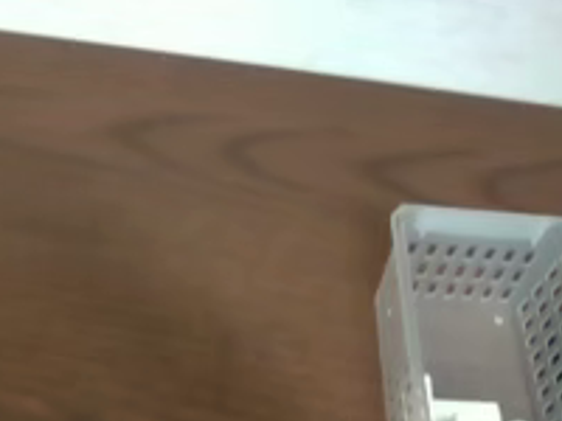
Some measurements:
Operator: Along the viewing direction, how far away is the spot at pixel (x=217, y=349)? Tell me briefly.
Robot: From where the picture was taken, the spot at pixel (x=217, y=349) is about 612mm away.
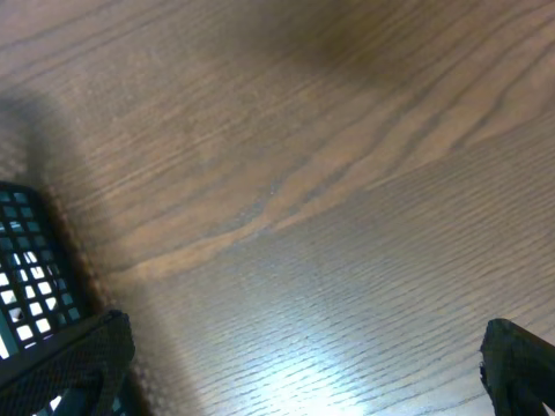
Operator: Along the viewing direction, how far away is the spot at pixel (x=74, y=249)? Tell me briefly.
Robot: From where the picture was taken, the spot at pixel (x=74, y=249) is about 314mm away.
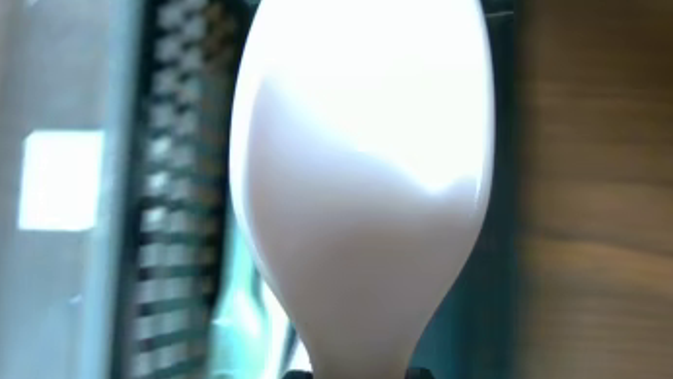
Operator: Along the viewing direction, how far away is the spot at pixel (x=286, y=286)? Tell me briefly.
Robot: From where the picture was taken, the spot at pixel (x=286, y=286) is about 92mm away.
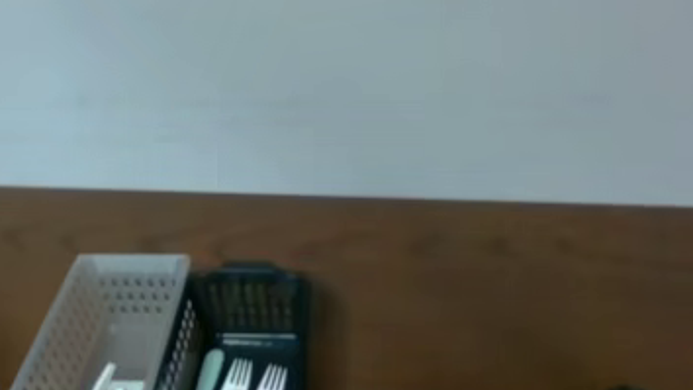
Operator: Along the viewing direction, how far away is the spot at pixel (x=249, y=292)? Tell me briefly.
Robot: From where the picture was taken, the spot at pixel (x=249, y=292) is about 626mm away.
